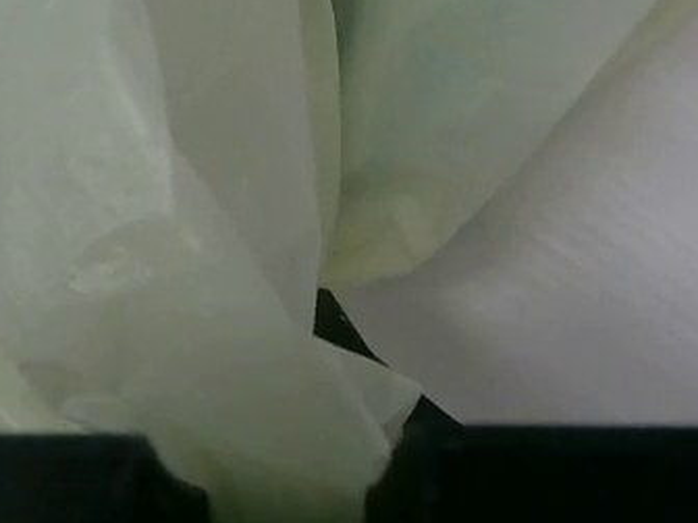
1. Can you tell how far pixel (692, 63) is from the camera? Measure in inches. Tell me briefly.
Looks like 6.8 inches.
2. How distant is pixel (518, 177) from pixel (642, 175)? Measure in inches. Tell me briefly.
roughly 1.0 inches
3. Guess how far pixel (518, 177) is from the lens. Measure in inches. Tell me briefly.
I'd estimate 7.0 inches.
